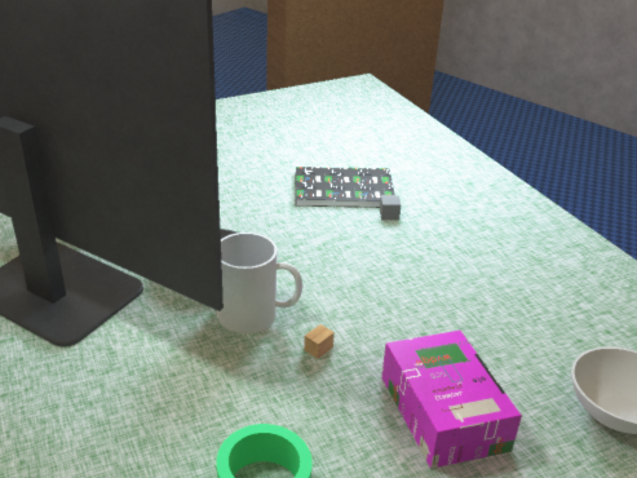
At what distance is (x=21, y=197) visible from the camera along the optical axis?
954 mm

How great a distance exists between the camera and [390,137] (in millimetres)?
1540

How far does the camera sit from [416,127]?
1584 mm

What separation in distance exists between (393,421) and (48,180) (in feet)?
1.75

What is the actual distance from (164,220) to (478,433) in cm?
42.7

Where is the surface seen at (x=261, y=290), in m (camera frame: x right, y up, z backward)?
(-0.076, -0.068, -0.992)

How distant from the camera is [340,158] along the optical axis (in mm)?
1459

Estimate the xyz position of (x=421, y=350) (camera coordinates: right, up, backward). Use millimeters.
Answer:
(125, -136, -926)

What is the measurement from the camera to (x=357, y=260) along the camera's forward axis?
1.18 meters

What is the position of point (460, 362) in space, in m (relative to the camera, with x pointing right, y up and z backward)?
(0.168, -0.147, -0.913)

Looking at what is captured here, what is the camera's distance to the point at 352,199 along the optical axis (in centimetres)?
130.6

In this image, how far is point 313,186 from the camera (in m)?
1.34

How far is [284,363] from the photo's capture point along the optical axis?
981 mm

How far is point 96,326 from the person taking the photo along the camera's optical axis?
1.01m
